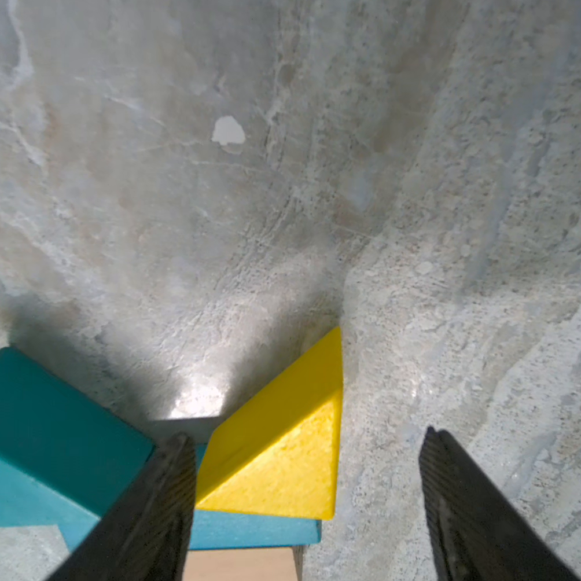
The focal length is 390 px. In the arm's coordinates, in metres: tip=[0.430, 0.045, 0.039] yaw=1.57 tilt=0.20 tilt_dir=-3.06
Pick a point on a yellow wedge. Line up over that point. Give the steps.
Yellow wedge: at (278, 460)
Going straight down, the gripper lands at: (303, 467)
Offset right in the picture ≈ -0.007 m
Offset up in the picture ≈ 0.002 m
Picture right, in the arm's axes = (cos(yaw), sin(yaw)) = (cos(1.57), sin(1.57)) = (0.001, 1.000)
Picture up, in the arm's axes = (-sin(yaw), cos(yaw)) = (-1.000, 0.001)
Move = offset right × picture right + offset up × picture up = -0.007 × (0.001, 1.000) + 0.002 × (-1.000, 0.001) = (-0.002, -0.007) m
Goal = tip + move = (0.430, 0.045) + (-0.002, -0.007) = (0.428, 0.038) m
Distance to move = √((-0.002)² + (-0.007)²) = 0.007 m
Lined up before the move (within 0.02 m)? 0.007 < 0.02, so yes
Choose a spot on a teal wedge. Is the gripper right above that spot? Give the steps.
Teal wedge: at (24, 429)
Going straight down, the gripper lands at: (303, 467)
Offset right in the picture ≈ -0.079 m
Offset up in the picture ≈ 0.003 m
Picture right, in the arm's axes = (cos(yaw), sin(yaw)) = (cos(1.57), sin(1.57)) = (0.001, 1.000)
Picture up, in the arm's axes = (-sin(yaw), cos(yaw)) = (-1.000, 0.001)
Move = offset right × picture right + offset up × picture up = -0.079 × (0.001, 1.000) + 0.003 × (-1.000, 0.001) = (-0.003, -0.079) m
Goal = tip + move = (0.430, 0.045) + (-0.003, -0.079) = (0.427, -0.034) m
Distance to move = √((-0.003)² + (-0.079)²) = 0.079 m
Lined up (within 0.02 m)? 0.079 ≥ 0.02, so no
